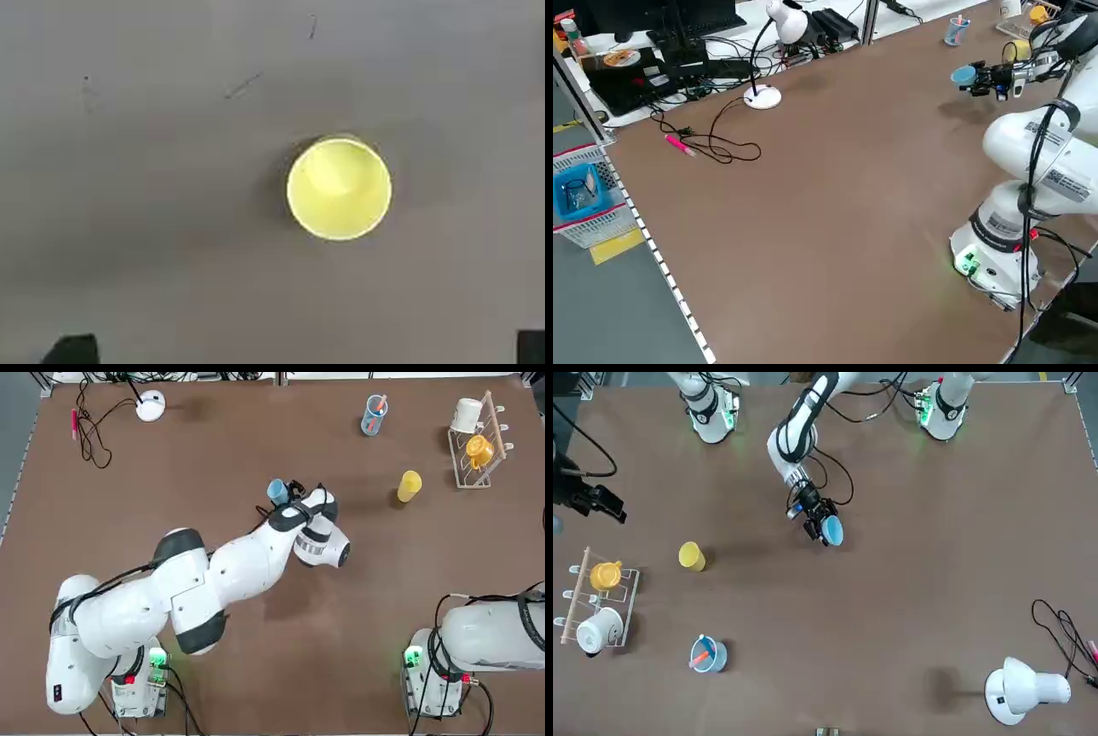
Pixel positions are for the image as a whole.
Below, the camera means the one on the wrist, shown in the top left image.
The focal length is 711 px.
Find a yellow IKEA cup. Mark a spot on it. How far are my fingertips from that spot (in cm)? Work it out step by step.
Where the fingertips would meet: at (314, 335), depth ≈ 15.6 cm
Yellow IKEA cup: at (339, 189), depth ≈ 56.9 cm
Ahead = object depth - fingertip depth = 56.9 - 15.6 = 41.3 cm
Right of the fingertips ≈ -0.3 cm
Down from the fingertips ≈ 2.7 cm
Total distance = √(ahead² + right² + down²) = √(41.3² + (-0.3)² + 2.7²) = 41.4 cm
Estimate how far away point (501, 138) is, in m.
0.596
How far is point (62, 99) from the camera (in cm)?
58.7
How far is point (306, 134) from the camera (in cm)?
59.4
